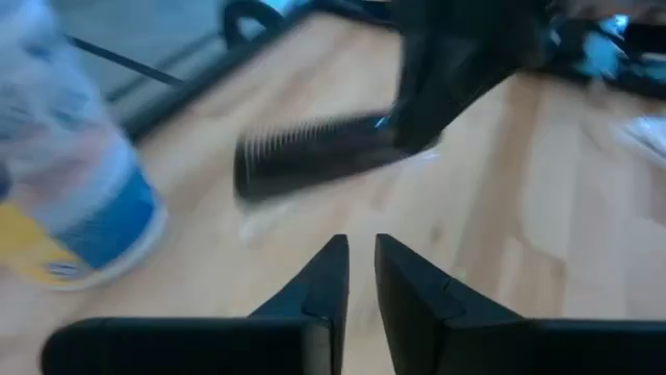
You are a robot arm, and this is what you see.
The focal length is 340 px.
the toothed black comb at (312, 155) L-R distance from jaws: 0.021 meters to the left.
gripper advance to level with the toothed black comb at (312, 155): 0.057 meters.
